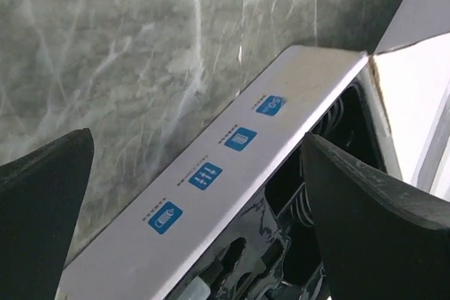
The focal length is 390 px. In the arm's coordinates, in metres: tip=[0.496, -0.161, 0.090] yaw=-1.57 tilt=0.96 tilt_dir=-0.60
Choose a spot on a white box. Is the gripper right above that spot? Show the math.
White box: pixel (218, 164)
Spot straight below the gripper: (116, 112)
Error right in the image ≈ 0.044 m
Error up in the image ≈ -0.029 m
Image right, in the arm's axes = (cos(yaw), sin(yaw)) = (cos(-1.57), sin(-1.57)) = (0.001, -1.000)
Image up, in the arm's axes = (-sin(yaw), cos(yaw)) = (1.000, 0.001)
Move = error right × image right + error up × image up = 0.044 × (0.001, -1.000) + (-0.029) × (1.000, 0.001) = (-0.029, -0.044) m
Goal = tip + move = (0.496, -0.161) + (-0.029, -0.044) = (0.467, -0.205) m
Length of the move = √((-0.029)² + (-0.044)²) = 0.053 m
Lined up (within 0.02 m)? 0.053 ≥ 0.02, so no
